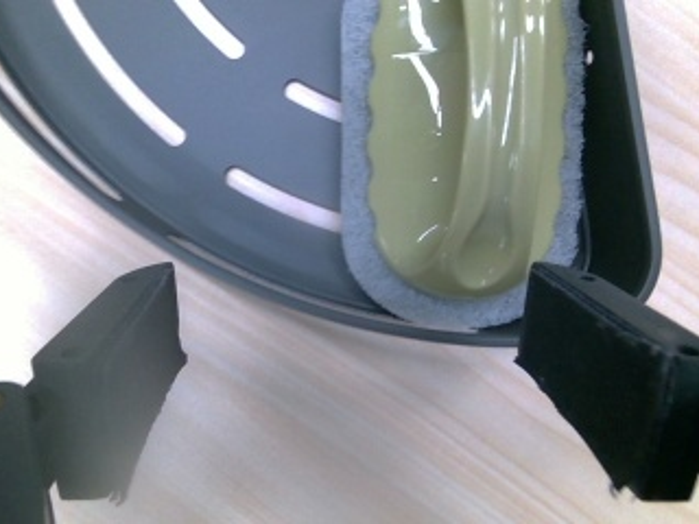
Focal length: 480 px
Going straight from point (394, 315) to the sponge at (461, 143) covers 65 mm.
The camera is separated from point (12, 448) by 51 mm.
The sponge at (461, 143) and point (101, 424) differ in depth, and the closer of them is point (101, 424).
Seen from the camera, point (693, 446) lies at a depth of 70 mm.
